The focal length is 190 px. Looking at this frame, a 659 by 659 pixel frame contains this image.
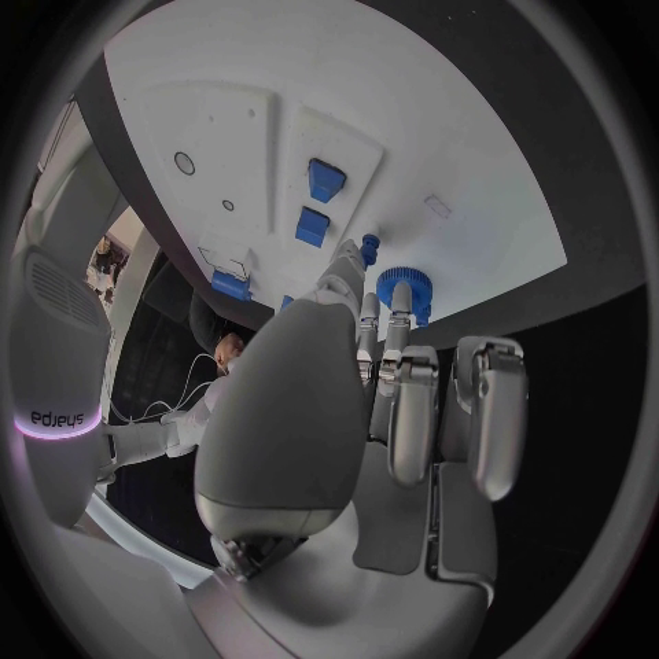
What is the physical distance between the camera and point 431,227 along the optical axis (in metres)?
0.117

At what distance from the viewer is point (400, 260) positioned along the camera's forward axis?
0.158m

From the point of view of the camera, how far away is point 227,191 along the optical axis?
12.4 cm

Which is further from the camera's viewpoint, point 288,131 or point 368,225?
point 368,225

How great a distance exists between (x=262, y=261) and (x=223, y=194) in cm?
9.9

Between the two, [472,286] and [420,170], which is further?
[472,286]

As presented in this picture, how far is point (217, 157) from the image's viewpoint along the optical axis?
0.096 meters

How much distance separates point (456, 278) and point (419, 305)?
44mm

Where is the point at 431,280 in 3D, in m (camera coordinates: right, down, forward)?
(0.100, -0.040, 0.166)

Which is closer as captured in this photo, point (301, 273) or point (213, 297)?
point (301, 273)

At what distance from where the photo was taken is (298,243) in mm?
165

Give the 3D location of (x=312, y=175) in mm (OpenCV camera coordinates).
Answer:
(-11, -72, 93)

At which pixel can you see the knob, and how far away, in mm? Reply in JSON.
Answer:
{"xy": [420, 286], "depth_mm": 160}

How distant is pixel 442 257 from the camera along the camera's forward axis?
137mm

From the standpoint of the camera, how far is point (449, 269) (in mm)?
146

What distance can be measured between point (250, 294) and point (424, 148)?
13.06 inches

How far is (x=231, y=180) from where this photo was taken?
0.115 m

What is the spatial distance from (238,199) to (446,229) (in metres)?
0.170
